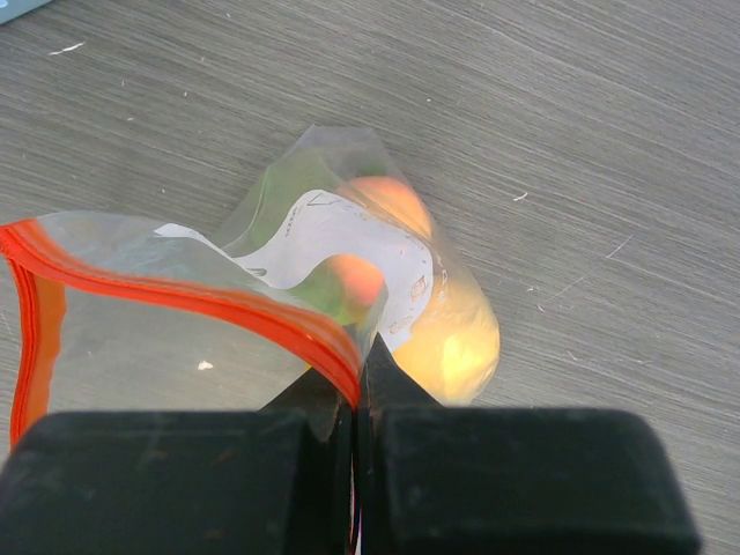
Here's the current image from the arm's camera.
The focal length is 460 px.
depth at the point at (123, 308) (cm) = 33
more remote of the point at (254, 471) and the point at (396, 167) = point at (396, 167)
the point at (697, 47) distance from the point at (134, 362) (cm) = 50
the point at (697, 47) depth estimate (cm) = 35
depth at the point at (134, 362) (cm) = 33
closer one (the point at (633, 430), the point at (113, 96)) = point at (633, 430)
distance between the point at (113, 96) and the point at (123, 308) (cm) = 15
